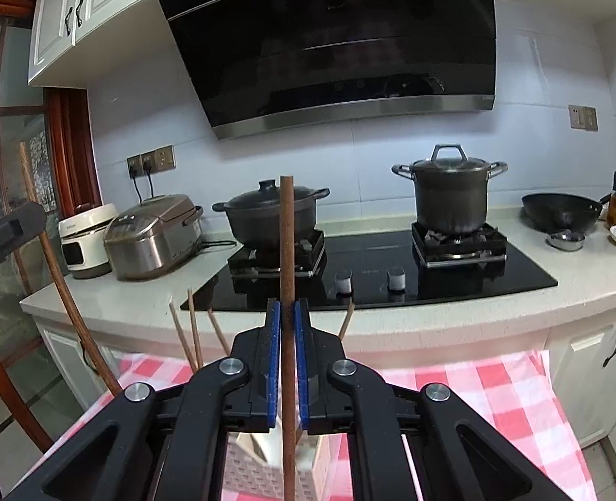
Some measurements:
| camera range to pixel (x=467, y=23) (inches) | 22 |
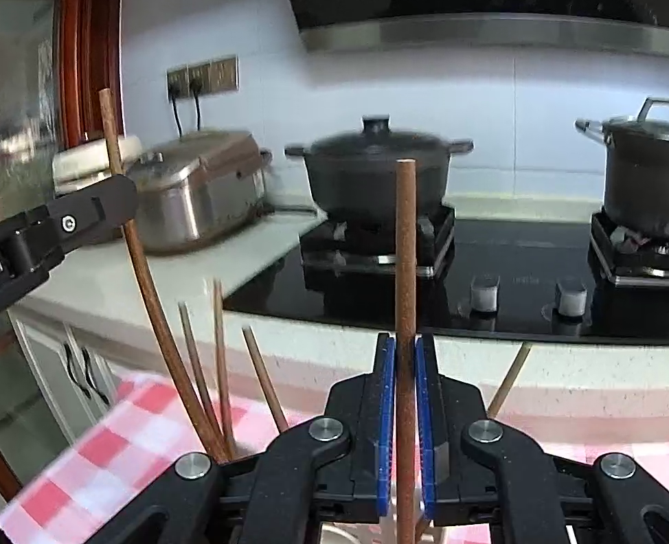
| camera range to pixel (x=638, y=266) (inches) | 19 |
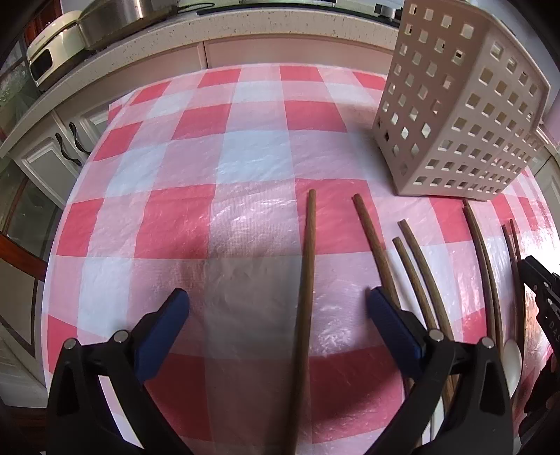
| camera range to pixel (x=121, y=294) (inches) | 4 |
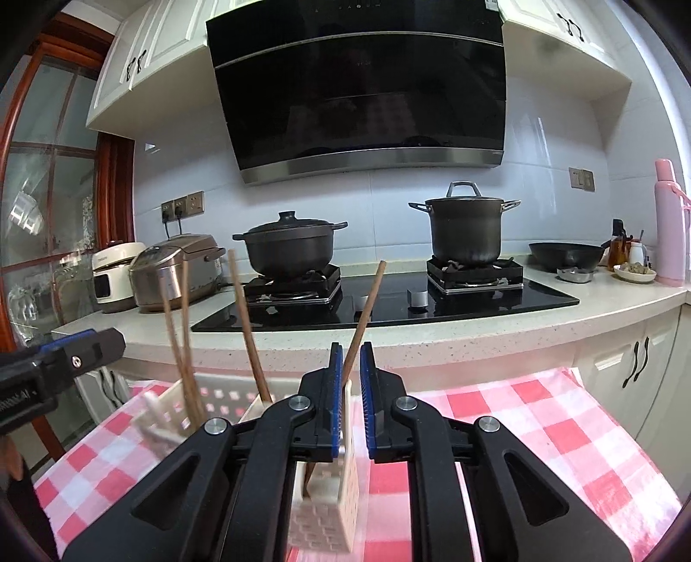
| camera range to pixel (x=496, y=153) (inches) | 28 |
